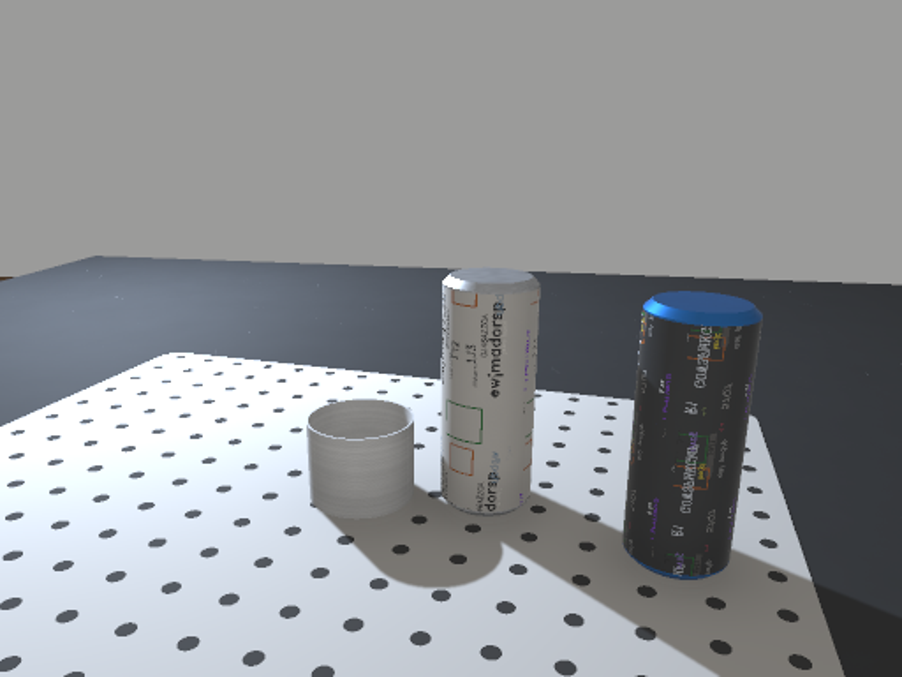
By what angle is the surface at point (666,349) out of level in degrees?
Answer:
90
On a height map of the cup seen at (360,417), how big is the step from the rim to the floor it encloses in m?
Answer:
0.04
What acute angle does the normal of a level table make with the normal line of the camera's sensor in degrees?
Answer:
74
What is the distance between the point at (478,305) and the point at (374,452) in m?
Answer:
0.10
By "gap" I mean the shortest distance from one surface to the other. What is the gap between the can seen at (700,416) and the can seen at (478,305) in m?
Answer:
0.06
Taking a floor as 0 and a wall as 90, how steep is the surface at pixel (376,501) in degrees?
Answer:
89
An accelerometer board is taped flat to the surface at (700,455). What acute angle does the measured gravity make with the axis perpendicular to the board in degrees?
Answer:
90
